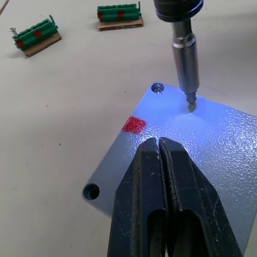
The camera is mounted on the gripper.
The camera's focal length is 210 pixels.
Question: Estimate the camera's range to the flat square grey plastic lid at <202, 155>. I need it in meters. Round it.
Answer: Close to 0.10 meters.

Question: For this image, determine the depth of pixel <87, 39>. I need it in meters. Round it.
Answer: Estimated at 0.22 meters.

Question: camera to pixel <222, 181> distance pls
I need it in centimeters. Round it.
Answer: It's roughly 9 centimeters from the lens.

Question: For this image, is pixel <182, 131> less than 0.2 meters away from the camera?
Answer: Yes.

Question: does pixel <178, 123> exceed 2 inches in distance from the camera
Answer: Yes.

